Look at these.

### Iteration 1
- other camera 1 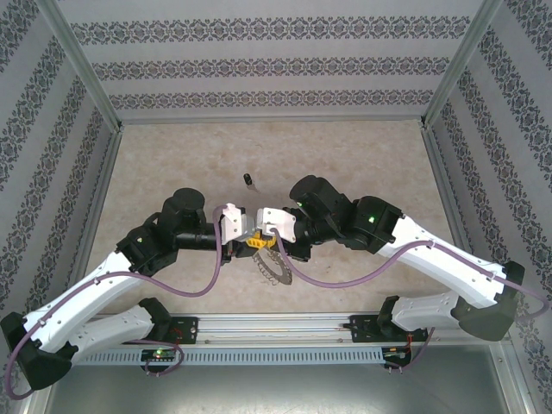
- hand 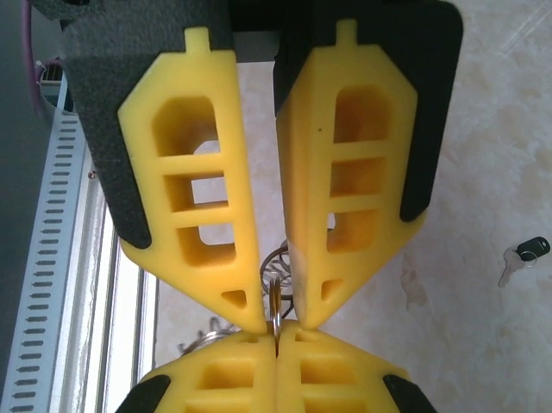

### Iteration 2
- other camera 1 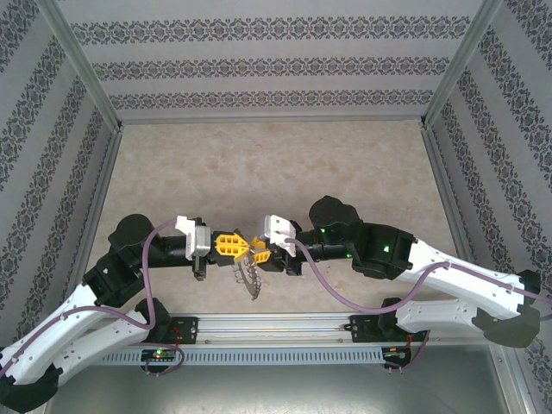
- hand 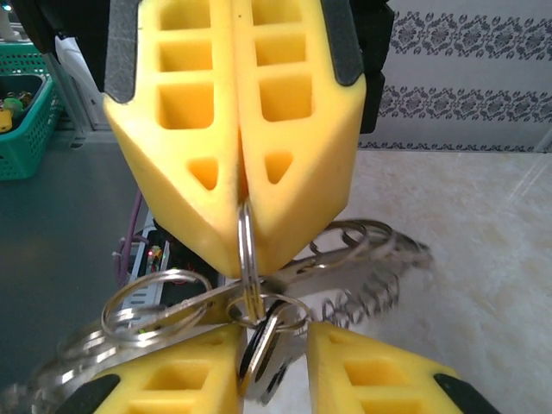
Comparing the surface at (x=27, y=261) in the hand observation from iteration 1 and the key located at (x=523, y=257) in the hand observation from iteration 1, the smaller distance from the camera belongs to the surface at (x=27, y=261) in the hand observation from iteration 1.
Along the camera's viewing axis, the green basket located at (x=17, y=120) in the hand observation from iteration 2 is 20.6 inches out.
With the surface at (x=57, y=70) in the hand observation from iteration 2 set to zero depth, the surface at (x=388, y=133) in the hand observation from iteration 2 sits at 6.1 inches.
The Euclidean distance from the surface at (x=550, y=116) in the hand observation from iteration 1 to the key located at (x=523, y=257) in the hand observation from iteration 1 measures 9.0 inches.
